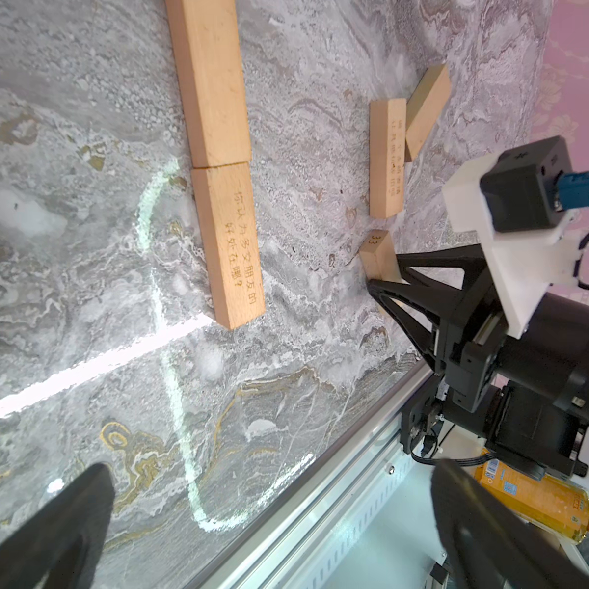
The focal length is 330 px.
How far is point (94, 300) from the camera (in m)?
0.137
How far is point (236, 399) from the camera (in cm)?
20.4
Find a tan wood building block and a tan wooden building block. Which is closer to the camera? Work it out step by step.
Tan wood building block: pixel (222, 185), depth ~ 14.9 cm
Tan wooden building block: pixel (389, 111), depth ~ 22.2 cm
Comparison: 14.9 < 22.2
Closer to the camera: tan wood building block
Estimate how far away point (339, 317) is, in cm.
26.1
